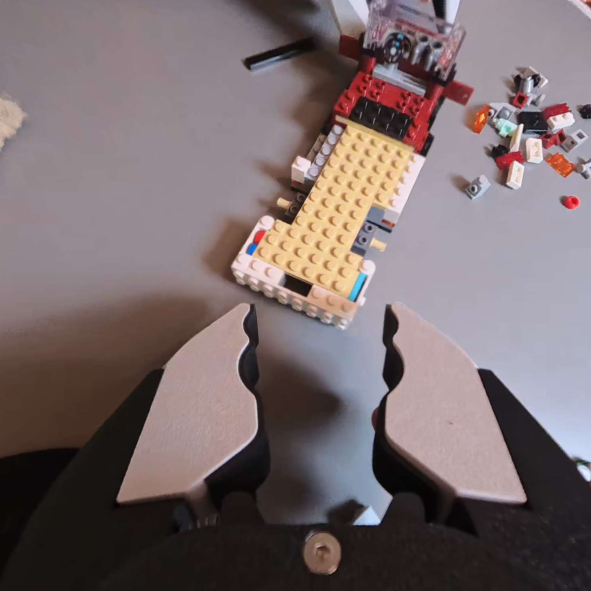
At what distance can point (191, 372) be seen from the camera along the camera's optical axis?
9.1 cm

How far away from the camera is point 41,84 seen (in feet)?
0.761

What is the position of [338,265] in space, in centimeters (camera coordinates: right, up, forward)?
(2.3, 1.3, 16.1)

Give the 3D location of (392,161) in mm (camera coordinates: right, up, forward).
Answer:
(56, 71, 182)

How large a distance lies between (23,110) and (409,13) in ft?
0.766

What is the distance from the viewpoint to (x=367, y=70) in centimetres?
20.0

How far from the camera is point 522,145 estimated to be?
0.695ft

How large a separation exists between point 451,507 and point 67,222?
0.732ft

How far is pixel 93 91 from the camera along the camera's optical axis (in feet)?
0.754

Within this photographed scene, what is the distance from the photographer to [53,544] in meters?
0.054

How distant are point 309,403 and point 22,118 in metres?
0.241

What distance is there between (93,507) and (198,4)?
1.028ft

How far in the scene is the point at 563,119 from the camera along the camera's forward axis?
0.214 meters

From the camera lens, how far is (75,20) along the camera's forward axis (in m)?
0.252

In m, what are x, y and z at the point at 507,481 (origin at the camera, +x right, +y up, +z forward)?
(0.042, -0.037, 0.056)

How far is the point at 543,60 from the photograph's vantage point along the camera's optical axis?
23.8 centimetres

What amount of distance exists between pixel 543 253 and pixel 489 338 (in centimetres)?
6.7
